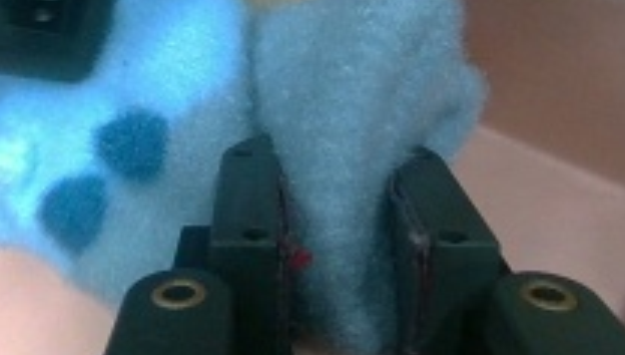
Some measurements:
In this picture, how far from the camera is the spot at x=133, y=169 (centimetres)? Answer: 10.1
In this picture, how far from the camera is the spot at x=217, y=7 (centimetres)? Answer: 10.0
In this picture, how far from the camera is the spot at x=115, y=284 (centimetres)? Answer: 10.1
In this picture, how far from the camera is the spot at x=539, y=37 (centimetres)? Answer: 13.3
